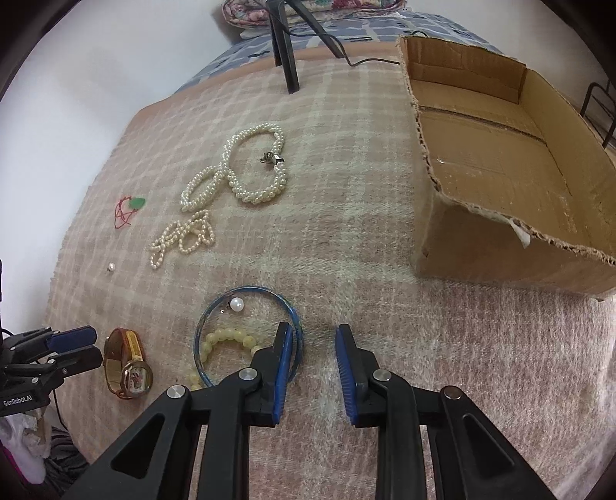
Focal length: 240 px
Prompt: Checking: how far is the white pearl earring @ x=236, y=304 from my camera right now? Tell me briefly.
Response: 5.4 inches or so.

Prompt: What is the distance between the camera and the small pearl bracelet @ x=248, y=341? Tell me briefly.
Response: Estimated at 5.0 inches.

